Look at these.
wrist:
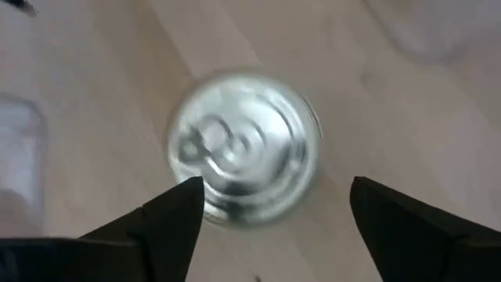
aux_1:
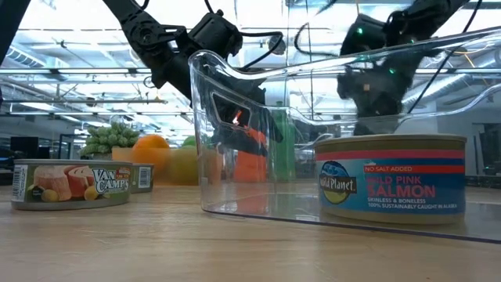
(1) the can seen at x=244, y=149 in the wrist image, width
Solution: About 105 mm
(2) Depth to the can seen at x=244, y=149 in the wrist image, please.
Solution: About 173 mm
